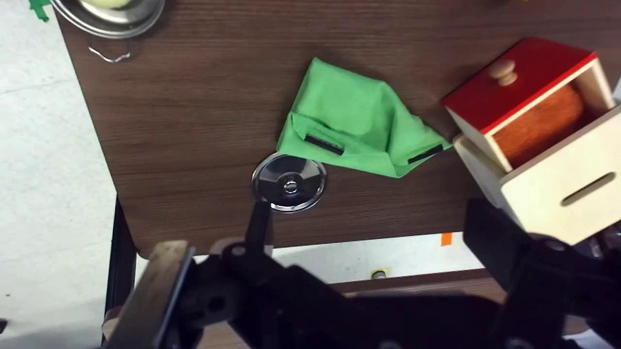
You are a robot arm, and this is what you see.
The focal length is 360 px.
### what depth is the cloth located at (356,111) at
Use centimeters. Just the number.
39.6

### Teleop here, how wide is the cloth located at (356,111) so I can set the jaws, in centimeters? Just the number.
10.7

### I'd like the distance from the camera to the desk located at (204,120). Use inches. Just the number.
15.8

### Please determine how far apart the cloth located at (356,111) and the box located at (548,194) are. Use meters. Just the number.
0.215

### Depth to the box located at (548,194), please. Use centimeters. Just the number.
36.4

